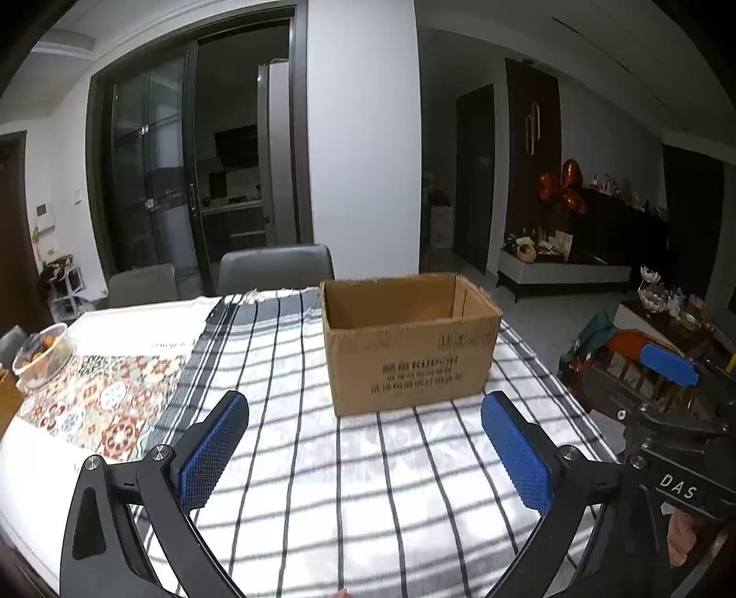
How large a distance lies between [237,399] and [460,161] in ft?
12.370

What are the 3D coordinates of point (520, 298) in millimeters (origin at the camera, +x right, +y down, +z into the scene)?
(1448, -133, 2362)

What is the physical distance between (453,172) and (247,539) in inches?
158.92

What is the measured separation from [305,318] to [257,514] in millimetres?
463

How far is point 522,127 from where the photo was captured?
185.8 centimetres

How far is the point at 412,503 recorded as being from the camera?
10.59 inches

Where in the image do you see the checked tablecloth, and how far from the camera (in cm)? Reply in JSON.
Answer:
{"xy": [322, 483], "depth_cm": 29.6}

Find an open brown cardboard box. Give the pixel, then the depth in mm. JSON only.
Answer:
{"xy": [410, 343], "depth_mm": 338}

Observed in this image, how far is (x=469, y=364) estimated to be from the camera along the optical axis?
37.5 cm

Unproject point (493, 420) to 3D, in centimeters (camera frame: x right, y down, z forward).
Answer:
(5.0, 4.2, 9.7)

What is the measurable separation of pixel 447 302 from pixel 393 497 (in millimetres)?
335

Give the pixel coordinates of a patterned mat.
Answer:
(106, 400)

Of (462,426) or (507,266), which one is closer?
(462,426)

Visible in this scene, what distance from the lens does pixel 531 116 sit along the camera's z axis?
5.758 ft

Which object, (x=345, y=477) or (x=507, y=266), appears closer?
(x=345, y=477)

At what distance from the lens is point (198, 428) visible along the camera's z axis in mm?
78

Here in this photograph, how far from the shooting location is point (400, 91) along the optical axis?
3.766 ft

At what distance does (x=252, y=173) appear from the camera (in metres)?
3.194

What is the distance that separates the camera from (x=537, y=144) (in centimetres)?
192.1
